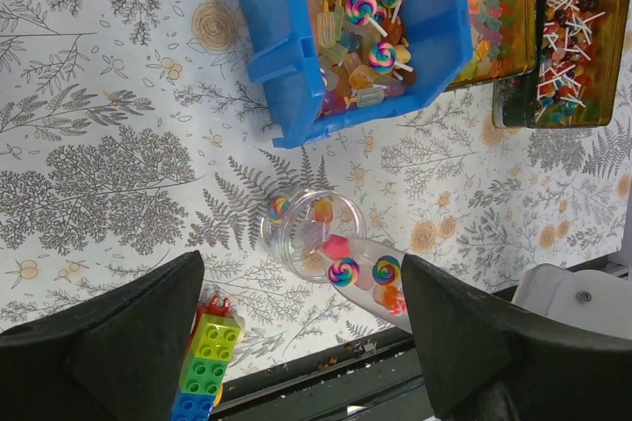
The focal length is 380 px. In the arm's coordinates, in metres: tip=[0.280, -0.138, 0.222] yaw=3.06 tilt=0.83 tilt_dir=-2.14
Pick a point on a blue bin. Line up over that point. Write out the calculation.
Blue bin: pixel (283, 65)
Where the gripper would land: (194, 200)
Gap right in the picture ~ 0.049 m
Gap up in the picture ~ 0.103 m
Picture right, in the arm's axes = (cos(yaw), sin(yaw)) = (cos(3.06), sin(3.06)) = (-0.997, 0.082)
Picture up, in the arm's axes = (-sin(yaw), cos(yaw)) = (-0.082, -0.997)
Move = gap right * picture right + gap up * picture up = 0.049 * (-0.997, 0.082) + 0.103 * (-0.082, -0.997) = (-0.057, -0.099) m
New position = tip + move = (0.280, -0.138) + (-0.057, -0.099) = (0.223, -0.237) m
Distance to move = sqrt((-0.057)**2 + (-0.099)**2) = 0.114 m
Lined up to begin with (within 0.02 m)? 0.114 >= 0.02, so no
